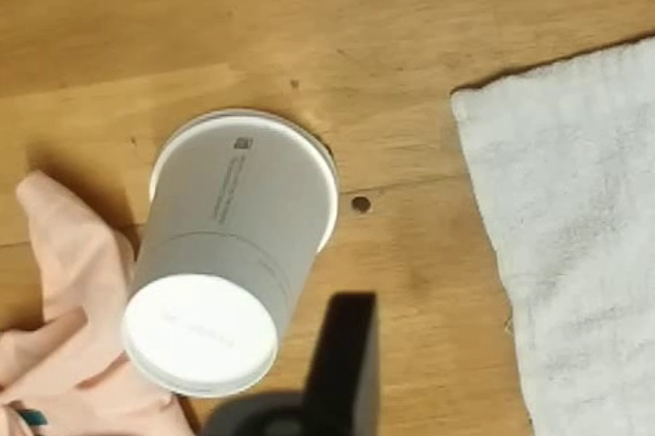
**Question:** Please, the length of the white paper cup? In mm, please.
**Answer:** About 132 mm, I think.

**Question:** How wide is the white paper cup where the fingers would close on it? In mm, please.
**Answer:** 69 mm, roughly.

